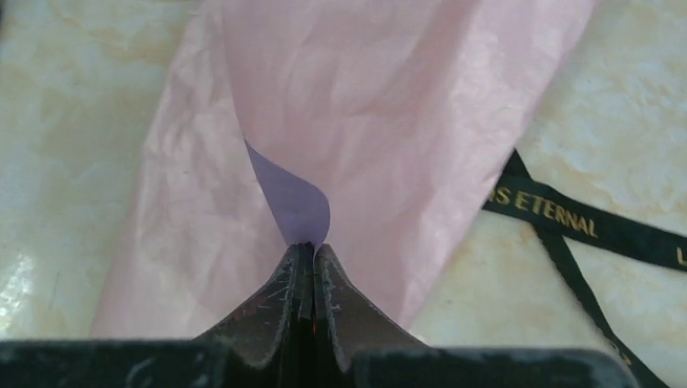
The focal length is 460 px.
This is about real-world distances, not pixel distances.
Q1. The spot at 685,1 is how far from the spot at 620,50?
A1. About 6.8 centimeters.

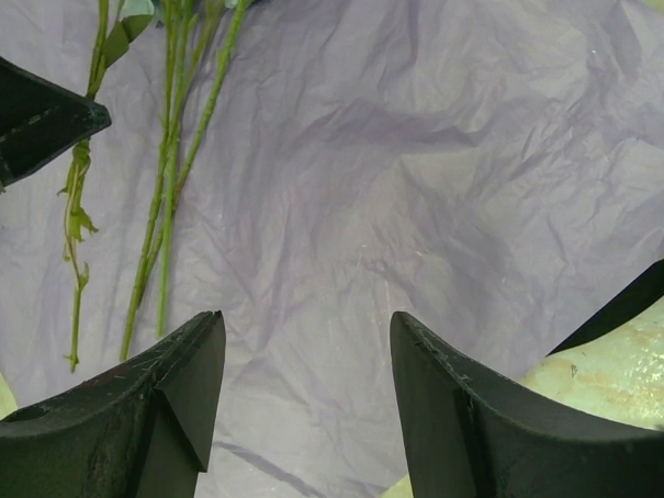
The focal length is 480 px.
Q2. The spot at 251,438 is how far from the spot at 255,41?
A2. About 28.9 centimeters.

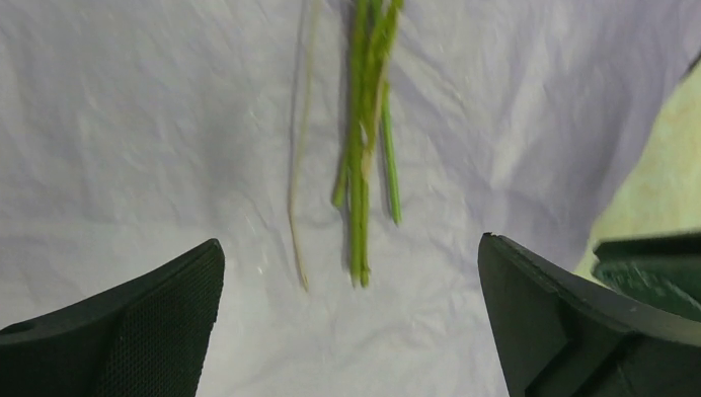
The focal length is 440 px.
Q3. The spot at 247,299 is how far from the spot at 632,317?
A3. About 19.9 centimeters.

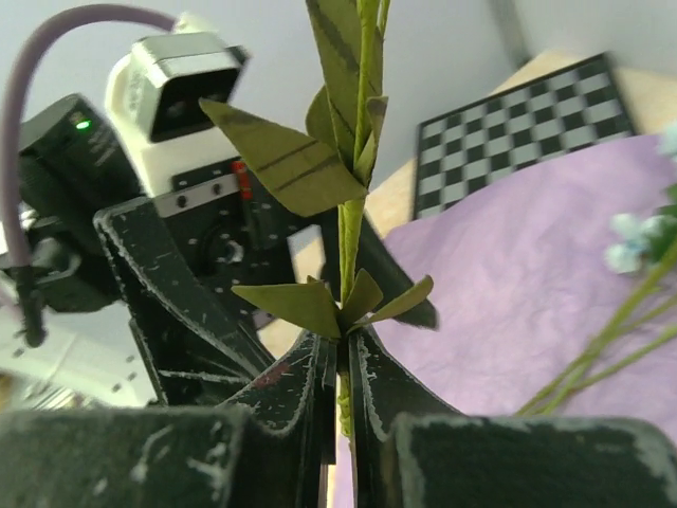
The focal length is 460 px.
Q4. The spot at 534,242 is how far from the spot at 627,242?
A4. About 10.4 centimeters.

